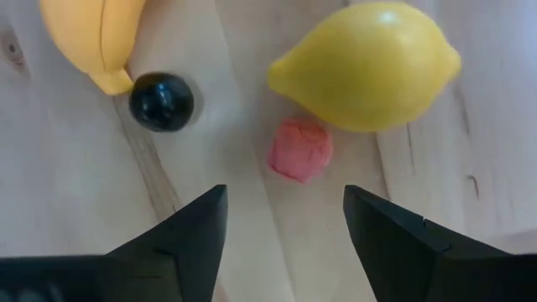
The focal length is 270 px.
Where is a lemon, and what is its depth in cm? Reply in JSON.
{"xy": [366, 72], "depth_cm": 8.3}
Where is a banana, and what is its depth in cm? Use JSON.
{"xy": [92, 25], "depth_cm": 9.4}
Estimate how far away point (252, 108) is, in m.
0.12
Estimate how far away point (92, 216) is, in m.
0.13
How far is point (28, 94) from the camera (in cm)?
12.3
